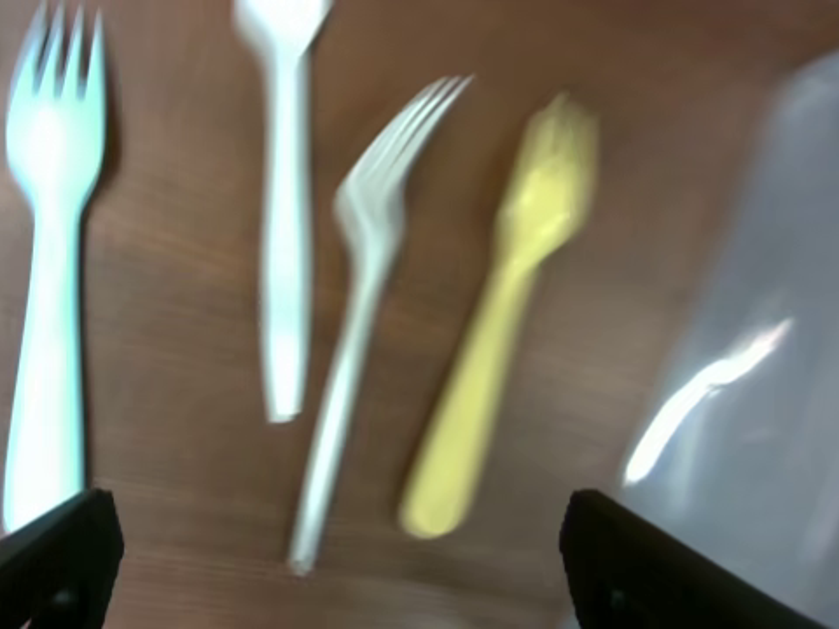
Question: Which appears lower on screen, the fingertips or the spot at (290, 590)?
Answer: The spot at (290, 590).

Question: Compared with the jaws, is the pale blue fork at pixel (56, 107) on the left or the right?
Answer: Left.

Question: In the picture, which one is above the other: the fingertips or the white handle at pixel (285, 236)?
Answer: The white handle at pixel (285, 236).

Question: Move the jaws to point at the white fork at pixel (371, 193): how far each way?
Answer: Right by 0.9 cm, up by 2.6 cm.

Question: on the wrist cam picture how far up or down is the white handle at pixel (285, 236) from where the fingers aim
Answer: Up by 1.5 cm.

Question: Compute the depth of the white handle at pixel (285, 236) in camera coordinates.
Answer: About 18.3 cm.

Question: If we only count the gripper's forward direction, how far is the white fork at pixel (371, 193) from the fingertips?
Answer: About 11.8 cm.

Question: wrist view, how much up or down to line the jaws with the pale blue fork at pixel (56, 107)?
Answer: Up by 5.5 cm.

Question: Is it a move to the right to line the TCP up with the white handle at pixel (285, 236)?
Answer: No.

